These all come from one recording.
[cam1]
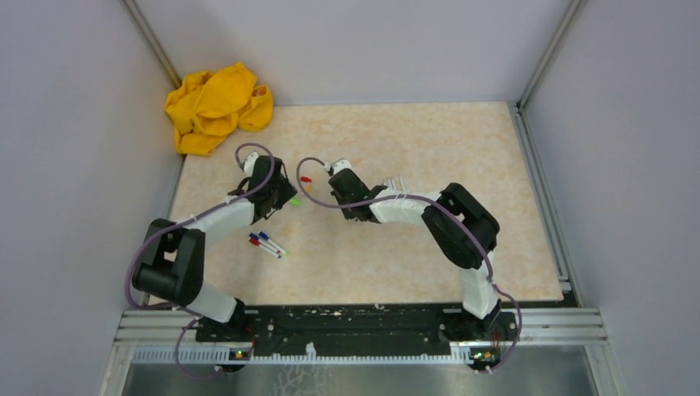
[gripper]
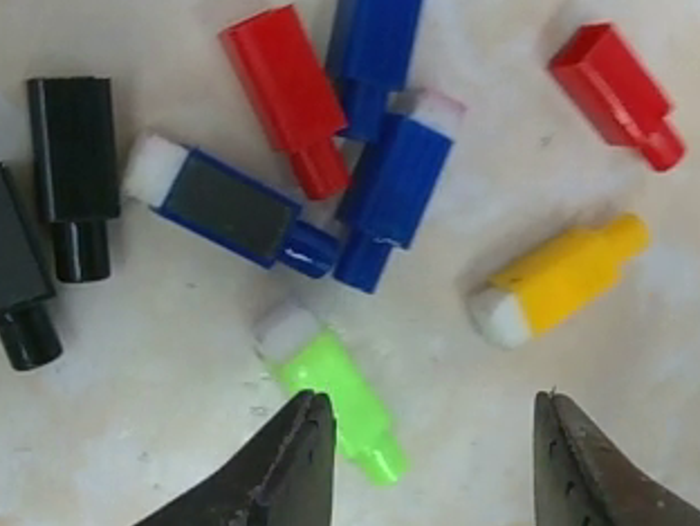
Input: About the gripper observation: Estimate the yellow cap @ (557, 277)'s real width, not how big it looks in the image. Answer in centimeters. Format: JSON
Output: {"estimate_cm": 1.6}
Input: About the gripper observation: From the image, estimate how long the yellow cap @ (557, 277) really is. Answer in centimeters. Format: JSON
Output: {"estimate_cm": 4.3}
